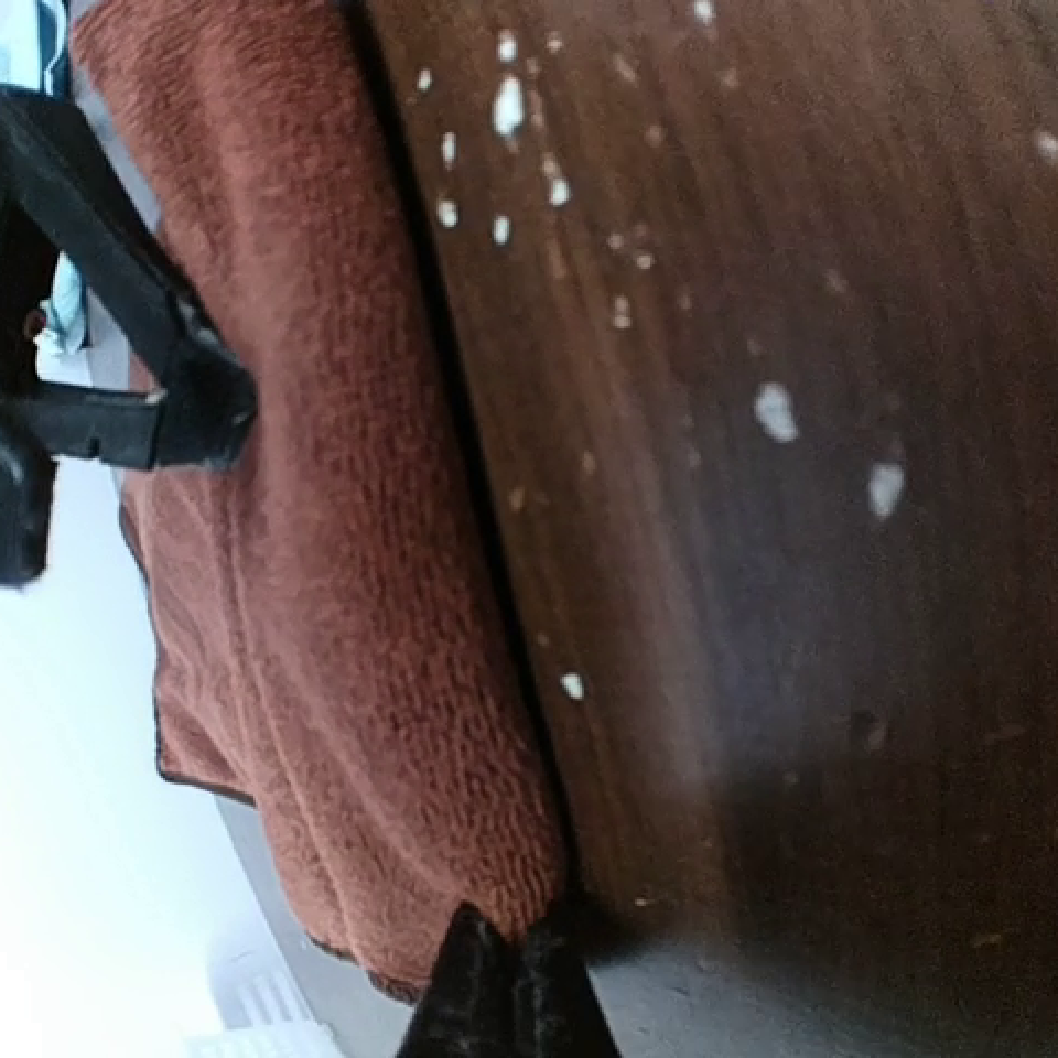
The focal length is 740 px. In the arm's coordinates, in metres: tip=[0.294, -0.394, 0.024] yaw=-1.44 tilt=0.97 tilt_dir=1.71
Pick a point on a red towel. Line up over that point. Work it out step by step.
Red towel: pixel (338, 682)
Going straight down, the gripper lands at: (568, 904)
Gap right in the picture ≈ -0.020 m
Gap up in the picture ≈ 0.036 m
Picture right, in the arm's axes = (cos(yaw), sin(yaw)) = (cos(-1.44), sin(-1.44)) = (0.130, -0.991)
Picture up, in the arm's axes = (-sin(yaw), cos(yaw)) = (0.991, 0.130)
Move = gap right × picture right + gap up × picture up = -0.020 × (0.130, -0.991) + 0.036 × (0.991, 0.130) = (0.033, 0.025) m
New position = tip + move = (0.294, -0.394) + (0.033, 0.025) = (0.327, -0.369) m
Distance to move = √(0.033² + 0.025²) = 0.041 m
Already lined up (within 0.02 m)? 0.041 ≥ 0.02, so no
